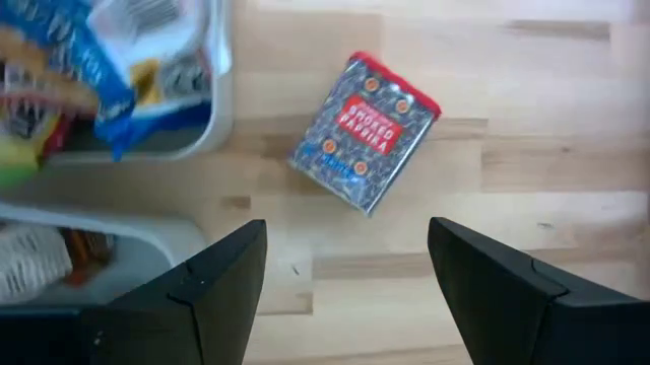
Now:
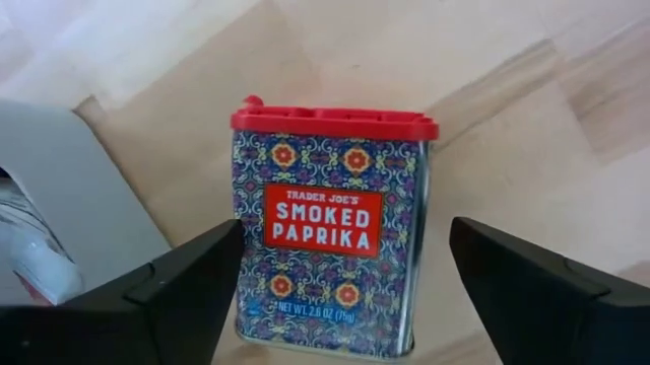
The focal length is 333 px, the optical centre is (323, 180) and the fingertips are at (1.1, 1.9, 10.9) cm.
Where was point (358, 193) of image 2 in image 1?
[394, 122]
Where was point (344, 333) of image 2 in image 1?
[348, 186]
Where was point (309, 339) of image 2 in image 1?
[328, 180]
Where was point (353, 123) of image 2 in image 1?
[413, 88]
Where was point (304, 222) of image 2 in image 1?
[360, 121]
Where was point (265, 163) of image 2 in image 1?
[359, 83]
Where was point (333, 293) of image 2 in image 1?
[354, 164]
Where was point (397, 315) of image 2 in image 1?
[379, 189]
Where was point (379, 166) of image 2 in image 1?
[410, 115]
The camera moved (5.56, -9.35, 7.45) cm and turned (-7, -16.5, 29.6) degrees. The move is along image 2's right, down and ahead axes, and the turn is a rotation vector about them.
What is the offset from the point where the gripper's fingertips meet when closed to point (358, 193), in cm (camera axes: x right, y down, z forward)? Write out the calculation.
Same point in image 1: (394, 122)
Lens distortion: small
Without the rotation = (394, 122) rotated by (7, 16.5, -29.6) degrees = (448, 15)
Shift in y = 15 - 193 = -178 px
Pixels from centre = 15 - 180 = -165 px
Depth = (focal length · move down - pixels from centre · move ahead) / shift = (333 · (-9.35) - (-165) · 7.45) / (-178) = (-3113.55 - (-1229.25)) / (-178) = -1884.3 / (-178) = 10.6 cm
Right of the camera = (x - centre x) · depth / focal length = (358 - 323) · 10.6 / 333 = 1.1 cm
Down from the camera = (y - centre y) · depth / focal length = (193 - 180) · 10.6 / 333 = 0.4 cm
From the fingertips = (right, down, depth) - fingertips = (1.1, 0.4, 10.6) - (1.1, 1.9, 10.9) = (0.0, -1.5, -0.3) cm
Would the fingertips close on that exact spot? maybe
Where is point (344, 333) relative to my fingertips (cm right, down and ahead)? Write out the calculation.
Same point in image 1: (348, 186)
Lens distortion: small
Without the rotation = (348, 186) rotated by (7, 16.5, -29.6) degrees = (434, 106)
Shift in y = 106 - 333 = -227 px
Pixels from centre = 106 - 180 = -74 px
Depth = (focal length · move down - pixels from centre · move ahead) / shift = (333 · (-9.35) - (-74) · 7.45) / (-227) = (-3113.55 - (-551.3)) / (-227) = -2562.25 / (-227) = 11.3 cm
Right of the camera = (x - centre x) · depth / focal length = (344 - 323) · 11.3 / 333 = 0.7 cm
Down from the camera = (y - centre y) · depth / focal length = (333 - 180) · 11.3 / 333 = 5.2 cm
From the fingertips = (right, down, depth) - fingertips = (0.7, 5.2, 11.3) - (1.1, 1.9, 10.9) = (-0.4, 3.3, 0.4) cm
Would the fingertips close on that exact spot? no
